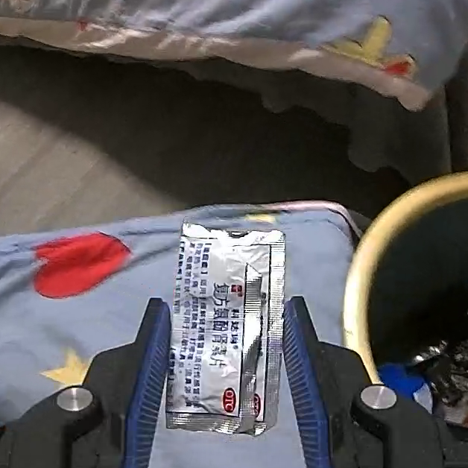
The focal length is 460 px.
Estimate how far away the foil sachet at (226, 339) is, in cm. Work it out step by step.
Physical size ≈ 5.8 cm
Edge pixels: (219, 432), (235, 225)
Size in pixels = sqrt((235 - 219)^2 + (432 - 225)^2) = 208 px
Depth = focal length * physical size / size in pixels = 460 * 5.8 / 208 = 12.8 cm
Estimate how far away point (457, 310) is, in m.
0.429
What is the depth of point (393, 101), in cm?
47.5
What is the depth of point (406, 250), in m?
0.353
